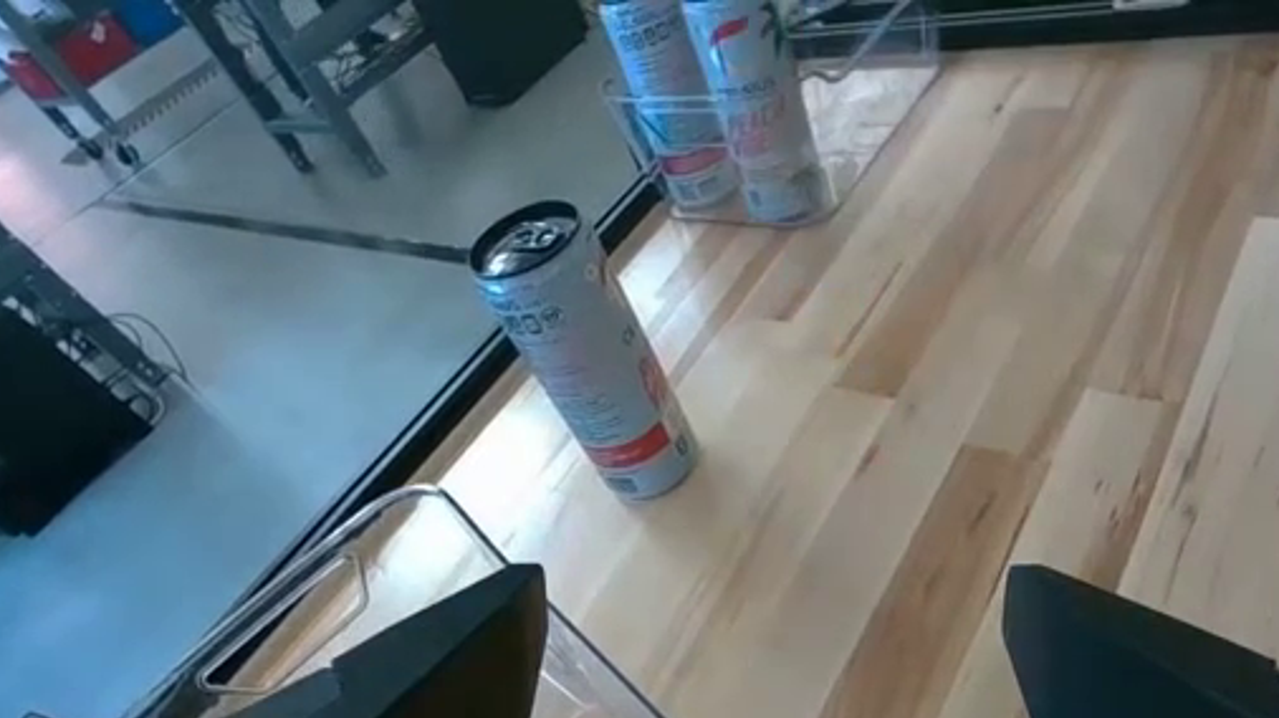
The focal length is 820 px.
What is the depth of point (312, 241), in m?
3.275
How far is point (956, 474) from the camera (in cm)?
39.5
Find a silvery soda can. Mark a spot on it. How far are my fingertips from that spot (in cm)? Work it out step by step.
Where the fingertips would meet: at (789, 605), depth ≈ 11.0 cm
Silvery soda can: at (762, 130), depth ≈ 53.1 cm
Ahead = object depth - fingertip depth = 53.1 - 11.0 = 42.1 cm
Right of the fingertips ≈ 2.1 cm
Down from the fingertips ≈ -23.5 cm
Distance = √(ahead² + right² + down²) = √(42.1² + 2.1² + (-23.5)²) = 48.3 cm
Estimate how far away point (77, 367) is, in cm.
250.3
